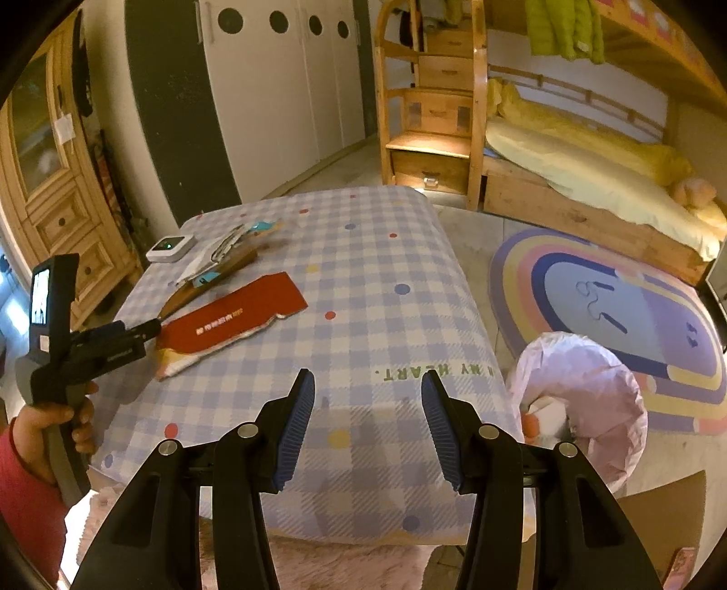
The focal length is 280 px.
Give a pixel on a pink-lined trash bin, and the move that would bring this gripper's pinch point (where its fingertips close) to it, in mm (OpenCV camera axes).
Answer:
(586, 409), offset (417, 154, 258)

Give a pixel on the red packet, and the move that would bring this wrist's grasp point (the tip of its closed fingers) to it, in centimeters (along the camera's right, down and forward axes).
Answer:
(232,322), offset (-12.8, -2.4, 11.4)

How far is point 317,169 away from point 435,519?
2003 millimetres

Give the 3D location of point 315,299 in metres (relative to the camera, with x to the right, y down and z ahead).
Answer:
(-0.049, -0.010, 0.263)

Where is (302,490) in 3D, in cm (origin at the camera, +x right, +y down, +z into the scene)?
(-4.0, 11.3, 14.5)

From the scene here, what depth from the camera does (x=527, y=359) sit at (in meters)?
0.356

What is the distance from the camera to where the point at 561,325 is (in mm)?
724

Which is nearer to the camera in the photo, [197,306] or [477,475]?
[477,475]

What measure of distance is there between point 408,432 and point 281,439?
0.379ft

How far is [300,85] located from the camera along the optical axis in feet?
4.188

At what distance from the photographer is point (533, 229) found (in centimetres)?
109.3

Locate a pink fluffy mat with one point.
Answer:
(318,567)

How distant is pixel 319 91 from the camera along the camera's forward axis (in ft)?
4.773

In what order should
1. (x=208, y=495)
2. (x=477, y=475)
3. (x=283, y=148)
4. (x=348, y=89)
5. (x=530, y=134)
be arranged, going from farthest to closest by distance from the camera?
1. (x=348, y=89)
2. (x=283, y=148)
3. (x=530, y=134)
4. (x=208, y=495)
5. (x=477, y=475)

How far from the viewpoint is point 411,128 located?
1.359 meters

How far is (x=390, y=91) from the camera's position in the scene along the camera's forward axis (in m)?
1.064

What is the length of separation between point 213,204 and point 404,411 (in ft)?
4.298

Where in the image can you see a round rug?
(614, 309)

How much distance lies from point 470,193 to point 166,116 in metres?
1.385

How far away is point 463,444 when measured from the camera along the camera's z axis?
7.2 cm

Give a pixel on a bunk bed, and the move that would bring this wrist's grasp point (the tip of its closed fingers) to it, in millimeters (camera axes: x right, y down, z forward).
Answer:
(568,177), offset (855, -597, 736)

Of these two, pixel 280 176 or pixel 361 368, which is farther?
pixel 280 176
